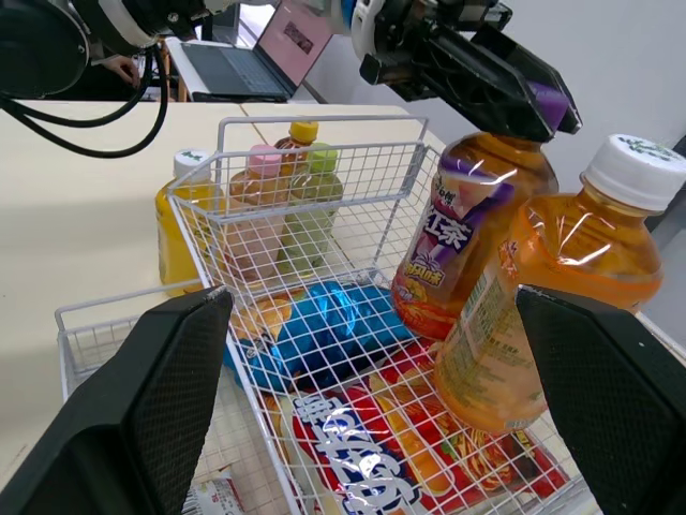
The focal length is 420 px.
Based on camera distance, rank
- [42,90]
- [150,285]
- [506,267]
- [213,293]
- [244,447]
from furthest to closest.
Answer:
[150,285]
[244,447]
[42,90]
[506,267]
[213,293]

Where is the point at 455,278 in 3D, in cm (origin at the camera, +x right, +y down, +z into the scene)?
(7.1, 1.2, 26.2)

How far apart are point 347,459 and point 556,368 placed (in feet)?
0.713

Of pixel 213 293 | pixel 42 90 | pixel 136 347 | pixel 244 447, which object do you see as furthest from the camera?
pixel 244 447

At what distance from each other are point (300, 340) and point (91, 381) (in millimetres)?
267

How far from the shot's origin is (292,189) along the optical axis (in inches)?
16.57

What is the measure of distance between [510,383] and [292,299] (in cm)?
18.1

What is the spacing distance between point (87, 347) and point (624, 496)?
408 mm

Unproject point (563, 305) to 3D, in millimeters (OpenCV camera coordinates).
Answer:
(45, 9, 84)

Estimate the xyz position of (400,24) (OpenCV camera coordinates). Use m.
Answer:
(0.029, -0.116, 0.204)

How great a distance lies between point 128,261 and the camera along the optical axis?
45.3 centimetres

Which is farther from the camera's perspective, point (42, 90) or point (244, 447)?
point (244, 447)

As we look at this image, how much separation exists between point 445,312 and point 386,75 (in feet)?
0.499

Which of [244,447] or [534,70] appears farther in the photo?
[244,447]

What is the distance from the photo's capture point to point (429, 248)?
0.862 ft

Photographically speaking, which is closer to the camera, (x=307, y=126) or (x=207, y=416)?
(x=207, y=416)

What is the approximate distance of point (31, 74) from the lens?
245 mm

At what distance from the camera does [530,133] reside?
0.195 metres

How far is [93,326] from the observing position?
1.157ft

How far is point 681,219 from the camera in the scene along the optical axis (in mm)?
679

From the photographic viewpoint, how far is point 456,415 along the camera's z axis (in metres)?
0.253

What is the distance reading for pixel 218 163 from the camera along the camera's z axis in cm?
29.7

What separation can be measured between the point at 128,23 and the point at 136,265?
260mm
